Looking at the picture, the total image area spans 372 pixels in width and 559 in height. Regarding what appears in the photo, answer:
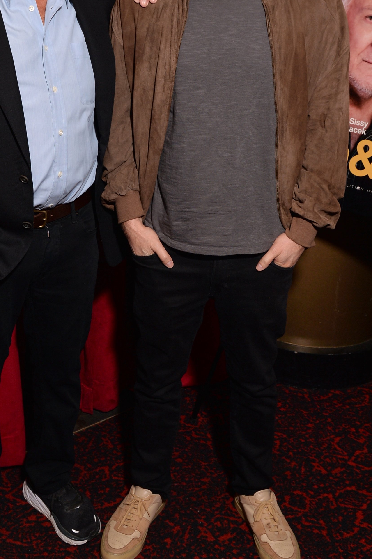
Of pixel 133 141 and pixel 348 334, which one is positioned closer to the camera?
pixel 133 141

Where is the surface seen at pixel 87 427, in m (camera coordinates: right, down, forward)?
(-0.37, 0.54, 2.54)

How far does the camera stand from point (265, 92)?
64.6 inches

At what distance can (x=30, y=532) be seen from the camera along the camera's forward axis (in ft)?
6.76

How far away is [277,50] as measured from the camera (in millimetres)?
1602

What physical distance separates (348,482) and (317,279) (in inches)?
29.8

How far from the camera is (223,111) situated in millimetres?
1642

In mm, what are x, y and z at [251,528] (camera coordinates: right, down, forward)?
(188, 728, 2094)

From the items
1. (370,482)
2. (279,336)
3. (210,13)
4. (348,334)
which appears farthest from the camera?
(348,334)

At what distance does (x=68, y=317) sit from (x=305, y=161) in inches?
30.5

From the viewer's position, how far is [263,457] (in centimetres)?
204

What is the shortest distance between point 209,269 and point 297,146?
1.30 feet

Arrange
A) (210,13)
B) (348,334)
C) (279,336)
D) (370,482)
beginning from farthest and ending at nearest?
(348,334)
(370,482)
(279,336)
(210,13)

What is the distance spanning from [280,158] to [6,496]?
138 cm

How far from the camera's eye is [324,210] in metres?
1.79

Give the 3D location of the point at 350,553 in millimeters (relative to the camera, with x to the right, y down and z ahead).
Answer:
(470, 781, 2075)

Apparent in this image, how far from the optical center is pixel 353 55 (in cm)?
201

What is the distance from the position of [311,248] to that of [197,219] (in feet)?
3.50

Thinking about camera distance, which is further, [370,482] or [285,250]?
[370,482]

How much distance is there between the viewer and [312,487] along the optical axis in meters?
2.31

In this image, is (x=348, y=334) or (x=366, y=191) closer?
(x=366, y=191)

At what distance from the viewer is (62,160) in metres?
1.63

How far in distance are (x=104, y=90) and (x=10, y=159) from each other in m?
0.34
